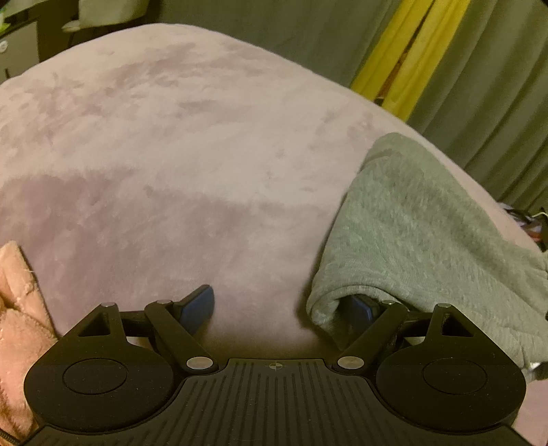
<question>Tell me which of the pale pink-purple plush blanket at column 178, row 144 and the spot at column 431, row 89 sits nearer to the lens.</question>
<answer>Pretty sure it's the pale pink-purple plush blanket at column 178, row 144.</answer>
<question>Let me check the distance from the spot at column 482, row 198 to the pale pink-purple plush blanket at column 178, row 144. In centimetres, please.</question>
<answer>About 59.0 cm apart.</answer>
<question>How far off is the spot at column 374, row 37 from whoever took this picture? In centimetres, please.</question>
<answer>The depth is 81.0 cm.</answer>
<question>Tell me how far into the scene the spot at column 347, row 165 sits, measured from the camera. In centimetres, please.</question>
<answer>Estimated at 28.9 cm.</answer>
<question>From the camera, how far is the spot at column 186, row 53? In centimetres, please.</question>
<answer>Approximately 33.9 cm.</answer>
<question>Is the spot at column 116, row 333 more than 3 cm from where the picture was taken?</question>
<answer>Yes</answer>
